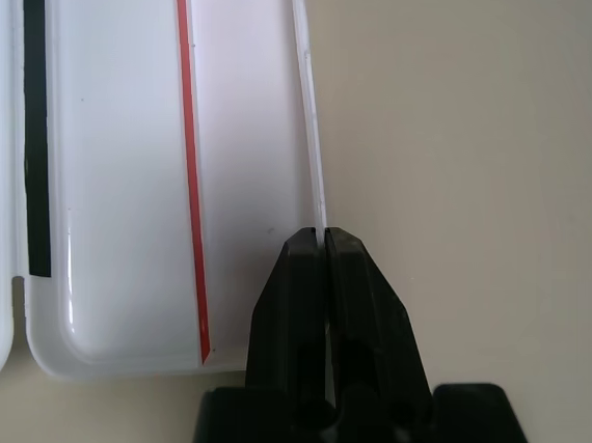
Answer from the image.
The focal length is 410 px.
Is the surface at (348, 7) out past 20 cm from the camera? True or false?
false
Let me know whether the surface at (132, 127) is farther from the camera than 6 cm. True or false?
true
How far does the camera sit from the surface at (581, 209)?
12.2 cm
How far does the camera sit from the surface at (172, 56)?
13.2 cm
